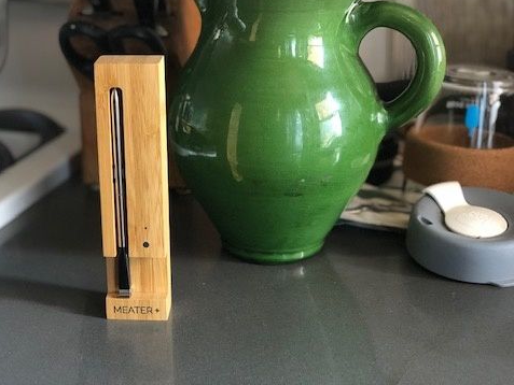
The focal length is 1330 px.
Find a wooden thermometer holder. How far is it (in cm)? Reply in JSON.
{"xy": [138, 184], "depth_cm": 80.2}
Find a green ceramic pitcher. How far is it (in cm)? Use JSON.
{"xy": [289, 89], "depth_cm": 82.6}
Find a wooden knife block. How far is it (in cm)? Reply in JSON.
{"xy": [127, 16], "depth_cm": 97.6}
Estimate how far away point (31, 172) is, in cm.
101.9
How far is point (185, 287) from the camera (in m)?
0.867
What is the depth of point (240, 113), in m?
0.832
